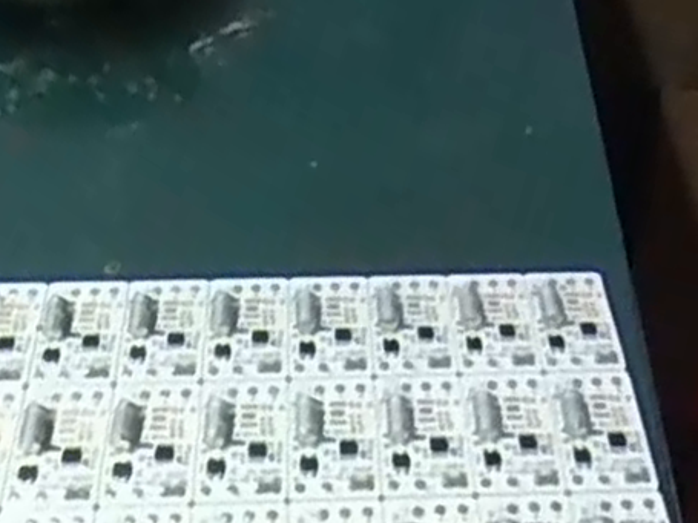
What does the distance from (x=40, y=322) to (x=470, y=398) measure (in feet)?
0.44

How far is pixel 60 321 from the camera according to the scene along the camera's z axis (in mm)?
332

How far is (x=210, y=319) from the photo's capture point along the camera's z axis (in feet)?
1.10

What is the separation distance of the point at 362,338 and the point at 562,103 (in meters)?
0.13

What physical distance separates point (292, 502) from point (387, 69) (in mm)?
192

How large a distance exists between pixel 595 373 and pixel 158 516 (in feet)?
0.44

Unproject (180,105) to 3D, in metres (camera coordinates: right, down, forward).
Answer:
(-0.064, -0.059, 0.404)

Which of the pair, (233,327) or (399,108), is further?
(399,108)

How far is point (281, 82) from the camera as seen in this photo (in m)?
0.42

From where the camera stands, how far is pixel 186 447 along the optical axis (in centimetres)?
30.5

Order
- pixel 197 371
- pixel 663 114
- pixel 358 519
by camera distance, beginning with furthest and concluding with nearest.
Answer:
1. pixel 663 114
2. pixel 197 371
3. pixel 358 519

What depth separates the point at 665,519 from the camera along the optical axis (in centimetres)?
29.3

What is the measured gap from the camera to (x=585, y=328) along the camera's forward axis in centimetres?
33.5

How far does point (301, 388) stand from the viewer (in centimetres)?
32.0

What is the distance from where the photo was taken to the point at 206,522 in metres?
0.29

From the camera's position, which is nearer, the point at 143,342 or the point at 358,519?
the point at 358,519

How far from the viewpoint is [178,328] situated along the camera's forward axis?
33.3cm

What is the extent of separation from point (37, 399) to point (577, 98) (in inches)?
8.71

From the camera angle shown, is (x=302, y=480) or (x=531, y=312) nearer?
(x=302, y=480)

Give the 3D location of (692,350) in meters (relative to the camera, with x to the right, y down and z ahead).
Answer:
(0.347, 0.089, 1.084)

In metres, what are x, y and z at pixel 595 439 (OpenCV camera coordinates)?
(0.071, 0.051, 0.309)

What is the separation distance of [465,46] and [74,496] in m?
0.23

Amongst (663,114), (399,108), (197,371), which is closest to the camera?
(197,371)
